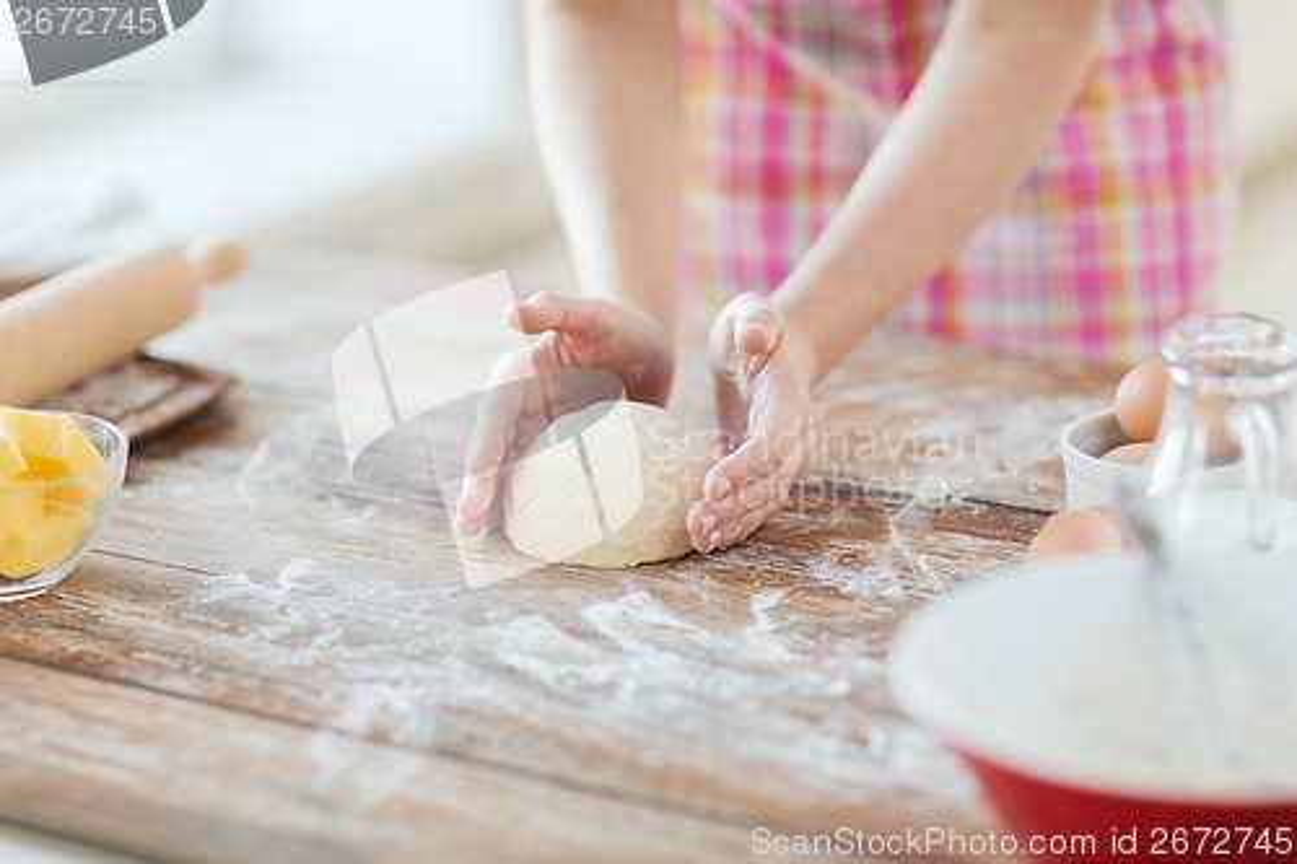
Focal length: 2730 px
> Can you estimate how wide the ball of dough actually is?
~14 centimeters
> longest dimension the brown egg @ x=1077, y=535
~5 centimeters
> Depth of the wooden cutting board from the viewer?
~188 centimeters
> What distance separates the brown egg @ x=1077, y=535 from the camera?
~147 centimeters
